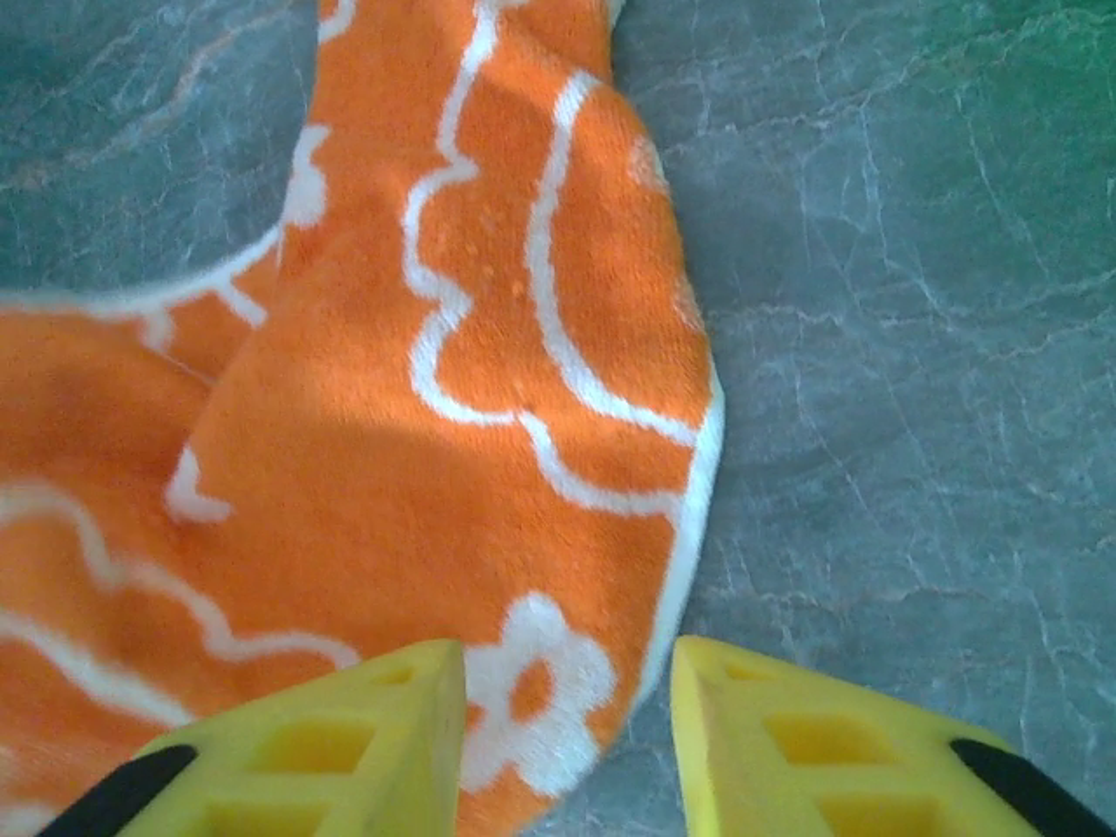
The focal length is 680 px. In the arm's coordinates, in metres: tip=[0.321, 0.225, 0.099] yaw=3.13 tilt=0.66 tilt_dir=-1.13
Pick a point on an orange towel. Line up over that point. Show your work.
Orange towel: at (424, 419)
Going straight down, the gripper lands at: (668, 596)
Gap right in the image ≈ -0.061 m
Gap up in the image ≈ 0.044 m
Image right, in the arm's axes = (cos(yaw), sin(yaw)) = (cos(3.13), sin(3.13)) = (-1.000, 0.012)
Image up, in the arm's axes = (-sin(yaw), cos(yaw)) = (-0.012, -1.000)
Move = gap right × image right + gap up × image up = -0.061 × (-1.000, 0.012) + 0.044 × (-0.012, -1.000) = (0.060, -0.045) m
New position = tip + move = (0.321, 0.225) + (0.060, -0.045) = (0.381, 0.180) m
Length of the move = √(0.060² + (-0.045)²) = 0.075 m
Lined up before moving (within 0.02 m)? 0.075 ≥ 0.02, so no
